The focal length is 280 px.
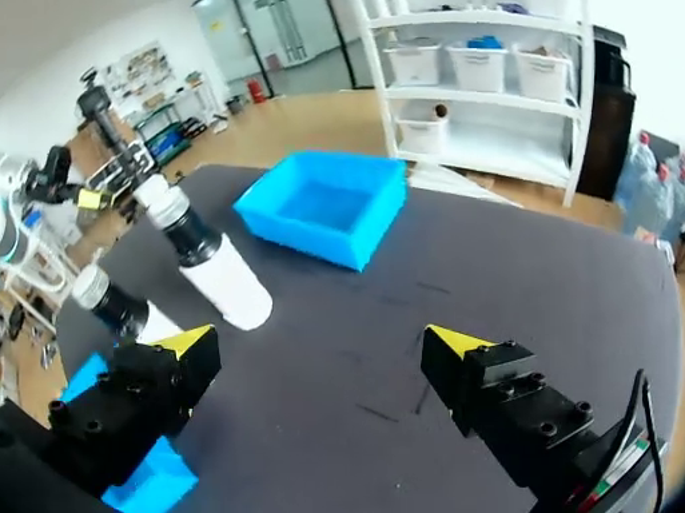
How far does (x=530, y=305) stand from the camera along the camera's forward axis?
0.279m

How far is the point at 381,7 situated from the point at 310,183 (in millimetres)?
1301

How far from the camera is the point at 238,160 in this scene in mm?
2590

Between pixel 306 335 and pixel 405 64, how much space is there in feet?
4.717

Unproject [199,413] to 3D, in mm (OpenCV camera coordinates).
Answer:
(-173, 199, 279)

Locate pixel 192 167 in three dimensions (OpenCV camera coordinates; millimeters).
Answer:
(-1742, -1009, 2844)

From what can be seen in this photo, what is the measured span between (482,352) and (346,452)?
229 mm

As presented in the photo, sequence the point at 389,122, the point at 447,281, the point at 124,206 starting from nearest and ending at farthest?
the point at 447,281 → the point at 389,122 → the point at 124,206

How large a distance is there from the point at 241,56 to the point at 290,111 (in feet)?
5.529

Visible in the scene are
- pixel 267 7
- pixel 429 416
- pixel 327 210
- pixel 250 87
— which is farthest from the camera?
pixel 250 87

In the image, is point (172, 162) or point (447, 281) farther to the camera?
point (172, 162)

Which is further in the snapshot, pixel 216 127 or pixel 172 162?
pixel 216 127

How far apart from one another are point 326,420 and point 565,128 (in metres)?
1.968

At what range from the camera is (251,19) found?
9.440ft

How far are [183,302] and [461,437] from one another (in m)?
0.436

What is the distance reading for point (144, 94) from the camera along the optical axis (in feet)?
9.720

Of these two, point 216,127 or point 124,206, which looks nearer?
point 124,206

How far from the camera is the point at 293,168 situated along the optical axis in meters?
0.505

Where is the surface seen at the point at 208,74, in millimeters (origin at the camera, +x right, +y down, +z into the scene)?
(-2297, -3099, 3714)

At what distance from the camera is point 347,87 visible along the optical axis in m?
3.284

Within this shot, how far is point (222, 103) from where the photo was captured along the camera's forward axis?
4.052 m

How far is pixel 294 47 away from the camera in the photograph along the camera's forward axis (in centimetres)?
308.7

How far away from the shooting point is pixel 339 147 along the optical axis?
2.265 metres
